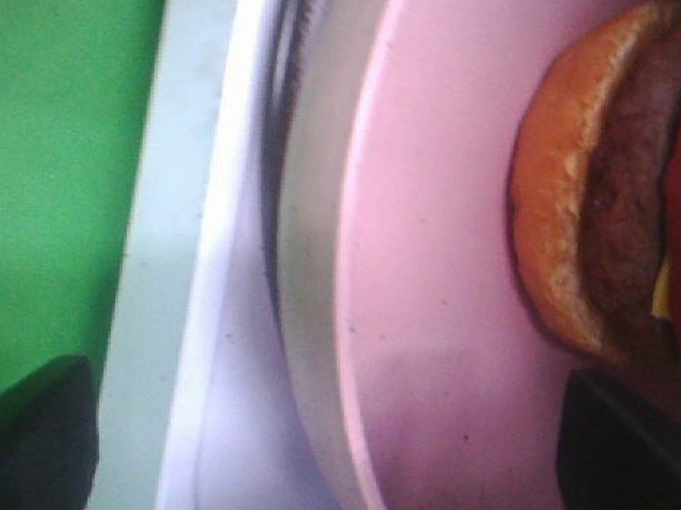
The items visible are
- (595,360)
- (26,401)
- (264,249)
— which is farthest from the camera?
(595,360)

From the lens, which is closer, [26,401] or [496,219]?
[26,401]

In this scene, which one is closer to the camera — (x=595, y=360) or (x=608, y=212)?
(x=608, y=212)

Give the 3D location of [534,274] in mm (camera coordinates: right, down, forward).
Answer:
(52, 5, 196)

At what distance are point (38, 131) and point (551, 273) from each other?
0.129 meters

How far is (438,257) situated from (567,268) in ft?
0.116

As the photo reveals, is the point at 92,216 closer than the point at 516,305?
Yes

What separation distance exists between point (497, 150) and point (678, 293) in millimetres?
56

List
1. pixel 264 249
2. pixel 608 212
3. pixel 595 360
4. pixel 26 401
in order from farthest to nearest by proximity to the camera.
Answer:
1. pixel 595 360
2. pixel 608 212
3. pixel 264 249
4. pixel 26 401

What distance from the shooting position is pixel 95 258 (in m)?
0.171

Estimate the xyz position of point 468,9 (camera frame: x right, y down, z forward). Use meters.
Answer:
(0.031, -0.059, 0.173)

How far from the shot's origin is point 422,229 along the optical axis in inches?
6.88

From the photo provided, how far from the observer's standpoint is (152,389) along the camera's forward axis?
14.2cm

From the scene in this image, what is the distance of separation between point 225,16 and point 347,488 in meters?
0.089

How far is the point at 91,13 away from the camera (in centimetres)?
16.3

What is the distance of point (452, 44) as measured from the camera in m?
0.172

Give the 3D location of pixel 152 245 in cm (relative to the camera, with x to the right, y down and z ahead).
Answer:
(-3.8, -0.2, 14.7)

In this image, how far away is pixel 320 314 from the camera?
4.64 inches

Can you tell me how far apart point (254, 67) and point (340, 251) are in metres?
0.048

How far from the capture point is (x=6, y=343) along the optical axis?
15.9cm

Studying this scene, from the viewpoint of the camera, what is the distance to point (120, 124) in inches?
6.75

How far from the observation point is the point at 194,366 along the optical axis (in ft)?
0.458

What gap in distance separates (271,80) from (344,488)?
77 millimetres
